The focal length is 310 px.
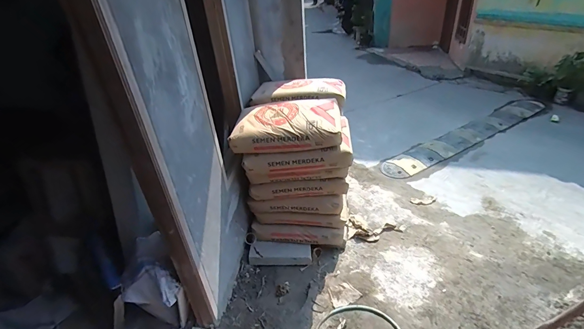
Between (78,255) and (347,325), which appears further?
(78,255)

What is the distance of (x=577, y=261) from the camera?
2.019 meters

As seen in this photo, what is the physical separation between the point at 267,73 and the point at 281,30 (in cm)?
30.9

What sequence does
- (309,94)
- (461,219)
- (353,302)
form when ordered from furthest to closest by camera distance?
(461,219) → (309,94) → (353,302)

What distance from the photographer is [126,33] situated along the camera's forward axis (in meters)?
0.863

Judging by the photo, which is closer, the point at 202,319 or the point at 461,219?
the point at 202,319

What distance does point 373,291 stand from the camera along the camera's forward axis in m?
1.746

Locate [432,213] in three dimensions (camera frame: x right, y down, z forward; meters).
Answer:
(1.137, 0.396, 2.485)

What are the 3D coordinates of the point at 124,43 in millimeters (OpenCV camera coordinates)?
(-468, -336, 868)

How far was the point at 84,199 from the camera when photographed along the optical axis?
1.758 metres

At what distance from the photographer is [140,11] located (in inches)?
36.75

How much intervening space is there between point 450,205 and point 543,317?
1.001 metres

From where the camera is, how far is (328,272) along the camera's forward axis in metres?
1.897

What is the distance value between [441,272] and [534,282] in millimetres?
586

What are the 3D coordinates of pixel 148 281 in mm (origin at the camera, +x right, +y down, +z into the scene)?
(-667, 542, 1433)

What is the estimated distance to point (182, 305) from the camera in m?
1.446

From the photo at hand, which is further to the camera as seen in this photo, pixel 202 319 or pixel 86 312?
pixel 86 312

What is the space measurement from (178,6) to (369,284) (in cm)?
168.6

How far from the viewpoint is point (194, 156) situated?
1.297 meters

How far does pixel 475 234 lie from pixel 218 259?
1866mm

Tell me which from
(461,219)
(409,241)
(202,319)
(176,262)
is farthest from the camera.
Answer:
(461,219)

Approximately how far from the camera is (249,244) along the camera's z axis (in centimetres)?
199.8

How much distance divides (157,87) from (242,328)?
1268mm
